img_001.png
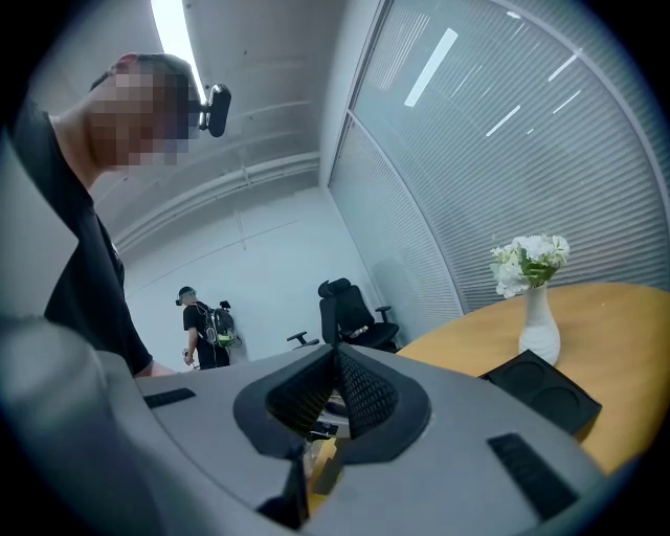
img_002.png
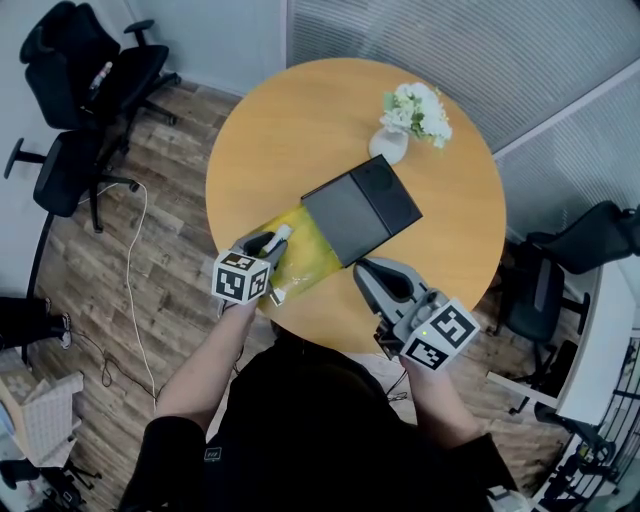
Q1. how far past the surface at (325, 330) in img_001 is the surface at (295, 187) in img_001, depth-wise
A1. 0.65 metres

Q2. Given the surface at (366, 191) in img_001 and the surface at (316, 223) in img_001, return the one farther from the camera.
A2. the surface at (316, 223) in img_001

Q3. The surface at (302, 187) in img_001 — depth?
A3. 2.27 metres

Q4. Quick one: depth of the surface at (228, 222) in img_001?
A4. 2.01 metres

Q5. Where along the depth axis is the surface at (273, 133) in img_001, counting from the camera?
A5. 1.76 metres

